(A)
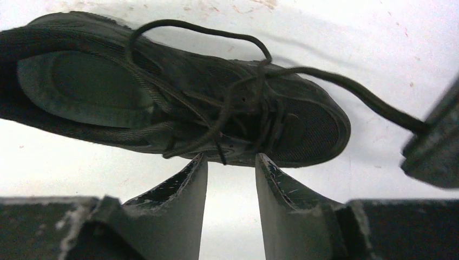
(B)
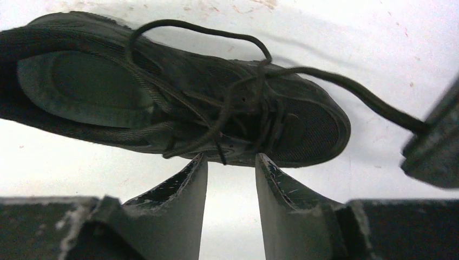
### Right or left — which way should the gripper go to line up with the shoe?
left

